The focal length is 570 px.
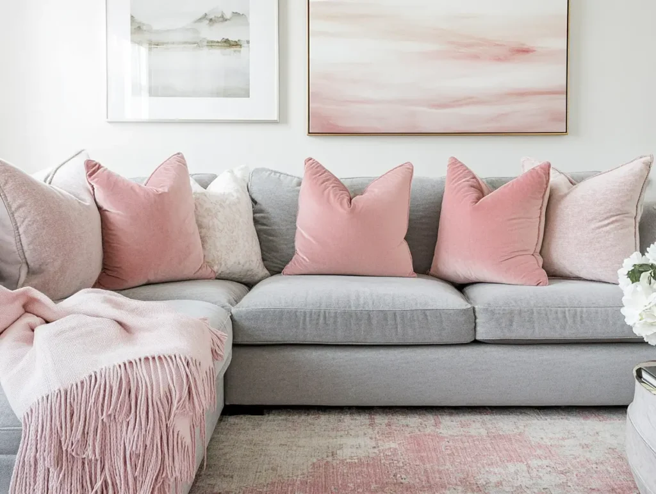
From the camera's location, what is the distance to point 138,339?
4.54ft

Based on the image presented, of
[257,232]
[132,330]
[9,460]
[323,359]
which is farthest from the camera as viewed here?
[257,232]

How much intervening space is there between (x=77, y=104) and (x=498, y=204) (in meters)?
2.20

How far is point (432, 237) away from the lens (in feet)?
8.41

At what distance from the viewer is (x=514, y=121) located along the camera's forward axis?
2.94m

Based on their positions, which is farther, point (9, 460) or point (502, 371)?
point (502, 371)

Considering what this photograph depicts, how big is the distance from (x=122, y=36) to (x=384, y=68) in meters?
1.36

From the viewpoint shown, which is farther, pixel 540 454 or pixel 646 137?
pixel 646 137

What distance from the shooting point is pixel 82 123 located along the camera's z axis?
9.78 feet

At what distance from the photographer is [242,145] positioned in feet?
9.83

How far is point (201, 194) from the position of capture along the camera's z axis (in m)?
2.44

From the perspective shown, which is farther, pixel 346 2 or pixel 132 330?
pixel 346 2

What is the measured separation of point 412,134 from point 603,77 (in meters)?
1.03

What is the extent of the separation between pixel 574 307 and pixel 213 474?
131 centimetres

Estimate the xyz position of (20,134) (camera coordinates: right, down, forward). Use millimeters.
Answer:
(-1620, -594, 2980)

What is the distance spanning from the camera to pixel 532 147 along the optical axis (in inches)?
117

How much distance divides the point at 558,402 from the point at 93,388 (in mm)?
1549

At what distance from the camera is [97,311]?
152cm

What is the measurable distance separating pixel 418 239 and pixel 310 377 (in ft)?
2.96

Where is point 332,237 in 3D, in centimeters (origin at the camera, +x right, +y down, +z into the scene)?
(2, -4, 233)

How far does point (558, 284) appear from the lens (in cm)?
215

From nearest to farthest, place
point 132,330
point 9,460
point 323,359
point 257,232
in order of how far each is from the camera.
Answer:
point 9,460 → point 132,330 → point 323,359 → point 257,232

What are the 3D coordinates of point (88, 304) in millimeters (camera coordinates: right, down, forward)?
(-665, 158, 1567)
